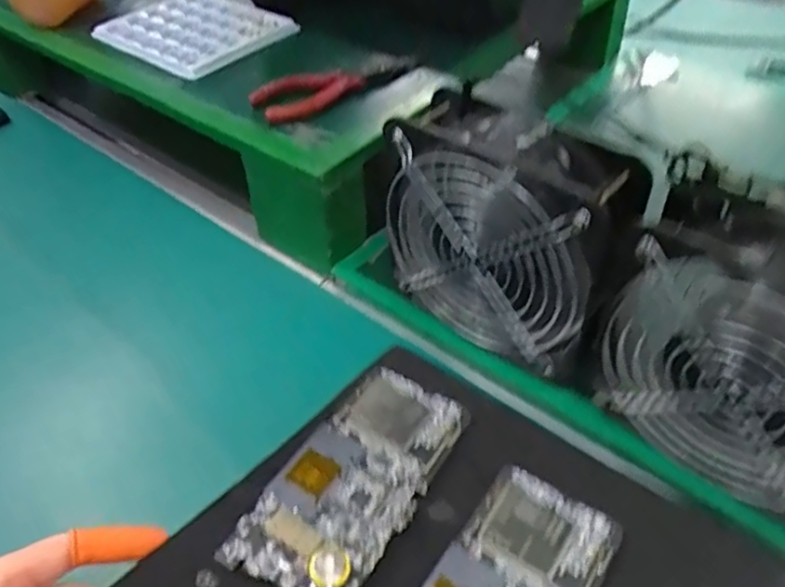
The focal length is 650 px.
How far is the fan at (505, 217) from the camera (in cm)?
41.1
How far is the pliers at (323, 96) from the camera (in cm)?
52.7
